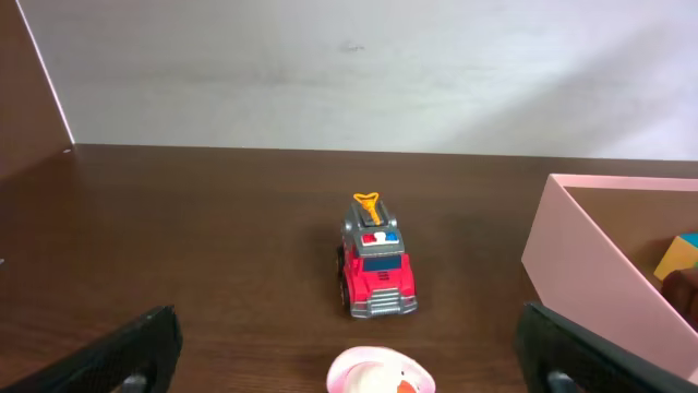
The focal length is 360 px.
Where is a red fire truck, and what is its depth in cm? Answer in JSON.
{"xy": [374, 271], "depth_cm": 29.8}
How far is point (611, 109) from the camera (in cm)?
55.8
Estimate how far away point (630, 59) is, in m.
0.523
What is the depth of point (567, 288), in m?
0.279
